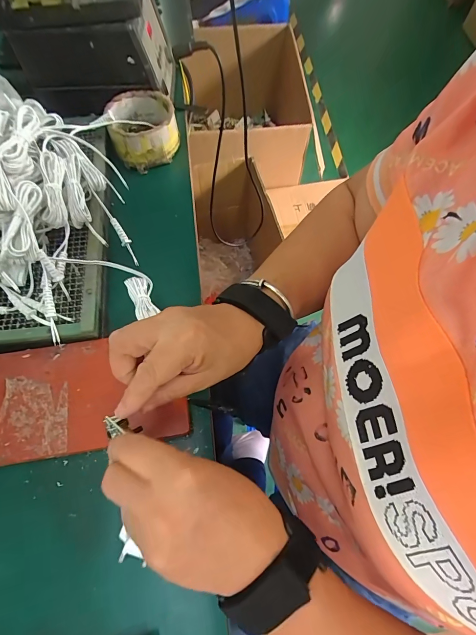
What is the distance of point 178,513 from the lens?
148mm

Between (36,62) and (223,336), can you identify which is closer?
(223,336)

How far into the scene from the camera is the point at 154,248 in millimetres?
365

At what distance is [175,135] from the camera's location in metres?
0.427

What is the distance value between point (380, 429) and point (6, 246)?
1.031ft

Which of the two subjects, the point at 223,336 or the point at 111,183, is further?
the point at 111,183

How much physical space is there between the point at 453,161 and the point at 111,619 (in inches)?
14.96

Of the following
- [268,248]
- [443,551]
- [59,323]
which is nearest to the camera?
[443,551]

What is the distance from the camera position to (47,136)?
0.343 metres

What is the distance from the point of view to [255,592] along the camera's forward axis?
0.152 m

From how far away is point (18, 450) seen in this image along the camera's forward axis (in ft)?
0.817

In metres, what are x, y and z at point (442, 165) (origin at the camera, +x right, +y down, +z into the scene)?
(0.122, -0.088, 0.213)

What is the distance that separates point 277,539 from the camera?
0.548 ft

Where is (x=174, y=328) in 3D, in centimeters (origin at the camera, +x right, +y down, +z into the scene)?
(-4.2, 1.0, 21.1)

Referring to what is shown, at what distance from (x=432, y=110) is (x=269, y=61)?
4.967 feet

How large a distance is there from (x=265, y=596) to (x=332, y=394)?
4.99 inches

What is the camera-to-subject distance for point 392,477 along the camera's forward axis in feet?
0.565

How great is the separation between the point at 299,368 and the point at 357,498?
0.506ft

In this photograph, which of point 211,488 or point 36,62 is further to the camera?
point 36,62

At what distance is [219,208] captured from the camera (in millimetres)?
998

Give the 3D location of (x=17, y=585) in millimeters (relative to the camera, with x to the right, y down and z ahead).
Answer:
(-165, 203, 215)

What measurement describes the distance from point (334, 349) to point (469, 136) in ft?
0.472

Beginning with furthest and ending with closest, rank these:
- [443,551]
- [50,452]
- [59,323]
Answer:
[59,323] → [50,452] → [443,551]
